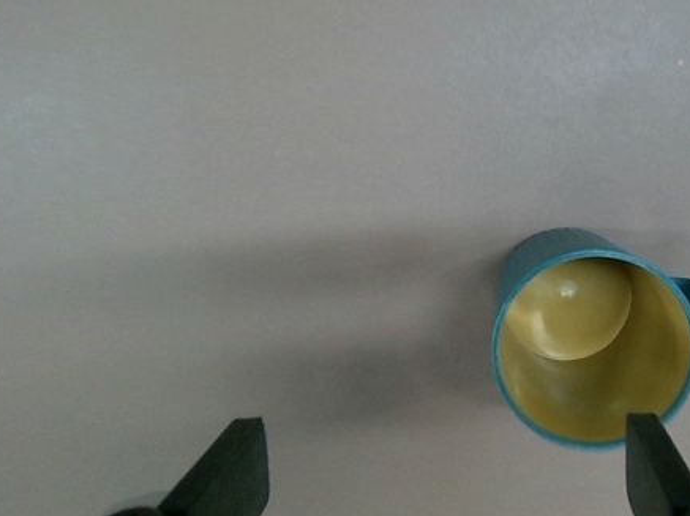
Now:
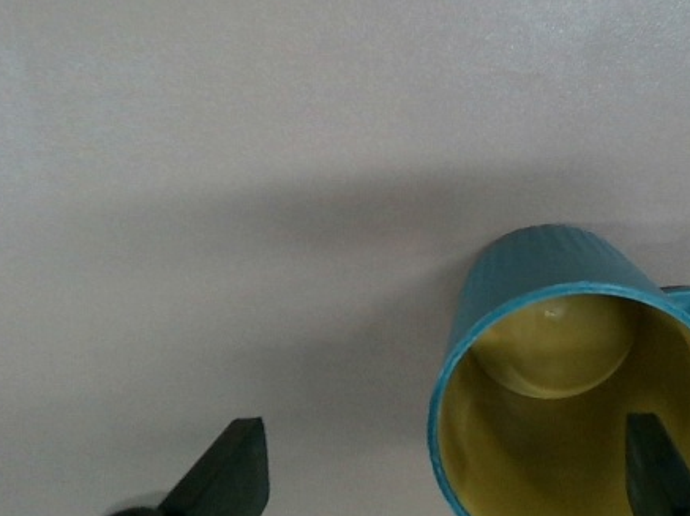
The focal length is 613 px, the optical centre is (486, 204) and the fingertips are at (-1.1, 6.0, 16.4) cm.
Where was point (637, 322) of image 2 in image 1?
[632, 290]
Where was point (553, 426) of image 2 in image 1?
[569, 374]
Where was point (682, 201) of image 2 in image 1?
[665, 213]
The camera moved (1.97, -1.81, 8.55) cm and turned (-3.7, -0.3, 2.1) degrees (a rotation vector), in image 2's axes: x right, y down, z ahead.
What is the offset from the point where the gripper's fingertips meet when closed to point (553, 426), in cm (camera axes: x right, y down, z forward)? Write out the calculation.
Match in image 1: (569, 374)
Lens distortion: small
Without the rotation = (569, 374) rotated by (3.7, 0.3, -2.1) degrees = (576, 329)
Shift in y = 329 - 426 = -97 px
Pixels from centre = 329 - 204 = 125 px
Depth = (focal length × move down - pixels from centre × move ahead) / shift = (613 × (-1.81) - 125 × 8.55) / (-97) = (-1109.53 - 1068.75) / (-97) = -2178.28 / (-97) = 22.5 cm
Right of the camera = (x - centre x) × depth / focal length = (553 - 486) × 22.5 / 613 = 2.5 cm
Down from the camera = (y - centre y) × depth / focal length = (426 - 204) × 22.5 / 613 = 8.1 cm
From the fingertips = (right, down, depth) - fingertips = (2.5, 8.1, 22.5) - (-1.1, 6.0, 16.4) = (3.6, 2.1, 6.1) cm
Is that point where the fingertips would close? no
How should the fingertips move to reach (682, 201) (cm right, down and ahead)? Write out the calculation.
Match in image 1: (665, 213)
Lens distortion: small
Without the rotation = (665, 213) rotated by (3.7, 0.3, -2.1) degrees = (668, 167)
Shift in y = 167 - 201 = -34 px
Pixels from centre = 167 - 204 = -37 px
Depth = (focal length × move down - pixels from centre × move ahead) / shift = (613 × (-1.81) - (-37) × 8.55) / (-34) = (-1109.53 - (-316.35)) / (-34) = -793.18 / (-34) = 23.3 cm
Right of the camera = (x - centre x) × depth / focal length = (682 - 486) × 23.3 / 613 = 7.4 cm
Down from the camera = (y - centre y) × depth / focal length = (201 - 204) × 23.3 / 613 = -0.1 cm
From the fingertips = (right, down, depth) - fingertips = (7.4, -0.1, 23.3) - (-1.1, 6.0, 16.4) = (8.5, -6.1, 6.9) cm
Is that point where the fingertips would close? no
